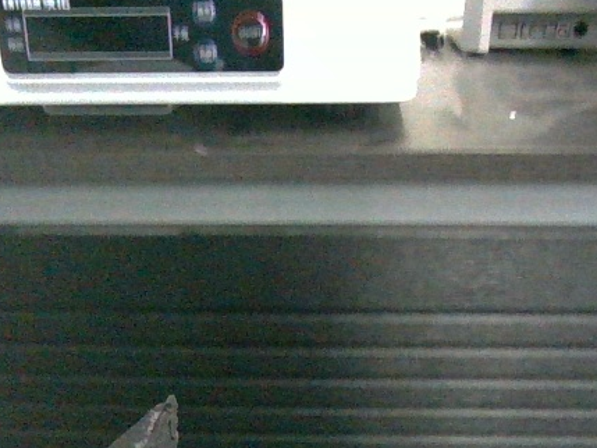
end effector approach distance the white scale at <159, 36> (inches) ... 9
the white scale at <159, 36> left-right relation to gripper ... left
